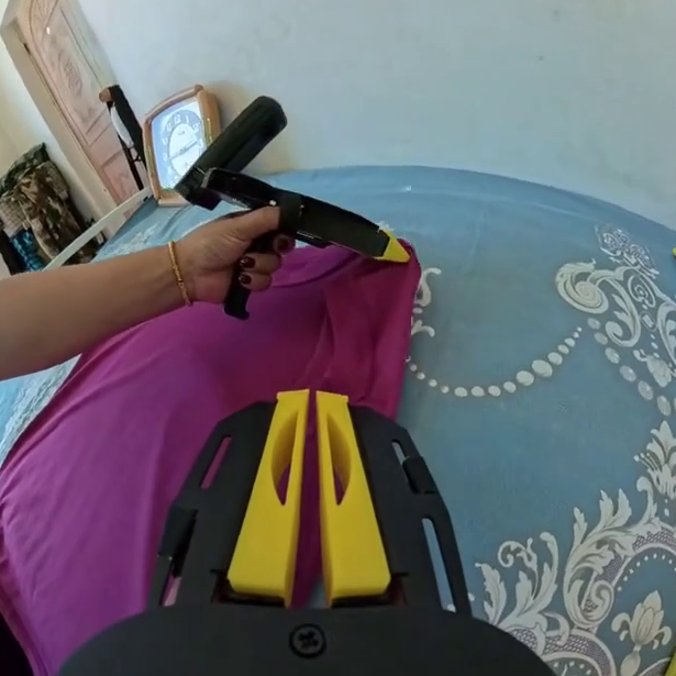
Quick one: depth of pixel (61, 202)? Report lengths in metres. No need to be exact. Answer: In camera coordinates, pixel (61, 202) has a depth of 1.58 metres.
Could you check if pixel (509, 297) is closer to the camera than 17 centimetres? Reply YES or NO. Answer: NO
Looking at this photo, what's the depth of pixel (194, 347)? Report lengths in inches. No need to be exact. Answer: The camera is separated from pixel (194, 347) by 15 inches.
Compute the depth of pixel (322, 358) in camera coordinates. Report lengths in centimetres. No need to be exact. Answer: Pixel (322, 358) is at a depth of 31 centimetres.
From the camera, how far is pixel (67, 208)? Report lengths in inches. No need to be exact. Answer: Looking through the camera, pixel (67, 208) is about 65 inches away.
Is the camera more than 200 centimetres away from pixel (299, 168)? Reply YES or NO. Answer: NO
